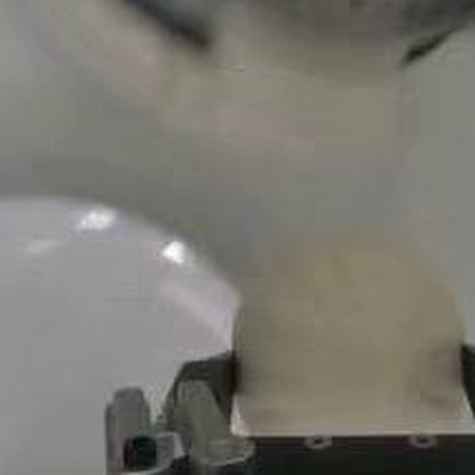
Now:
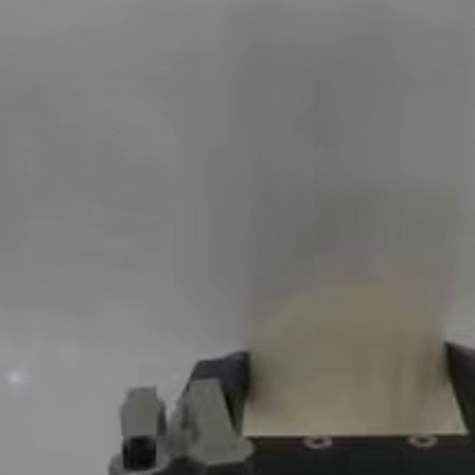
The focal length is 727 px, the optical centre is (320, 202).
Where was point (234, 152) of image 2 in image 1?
[23, 439]
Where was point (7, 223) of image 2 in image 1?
out of view
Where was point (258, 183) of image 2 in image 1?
[35, 457]
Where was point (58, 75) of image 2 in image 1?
out of view
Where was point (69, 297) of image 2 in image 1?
out of view
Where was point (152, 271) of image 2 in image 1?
out of view
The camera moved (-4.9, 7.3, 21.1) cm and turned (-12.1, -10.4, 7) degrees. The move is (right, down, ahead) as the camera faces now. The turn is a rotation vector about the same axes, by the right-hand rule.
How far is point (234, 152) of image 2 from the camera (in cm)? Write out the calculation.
Same point in image 1: (23, 439)
Lens distortion: small
Corrected for the turn = (23, 439) rotated by (12.1, 10.4, -7) degrees = (197, 293)
Parallax in y = 293 - 152 = 141 px
Pixels from centre = 293 - 202 = 91 px
Depth = (focal length * move down - pixels from centre * move ahead) / parallax = (727 * 7.3 - 91 * 21.1) / 141 = (5307.1 - 1920.1) / 141 = 3387 / 141 = 24.0 cm
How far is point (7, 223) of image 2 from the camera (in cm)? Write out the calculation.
Same point in image 1: out of view, so can't triangulate
Depth by eye: about 21.9 cm
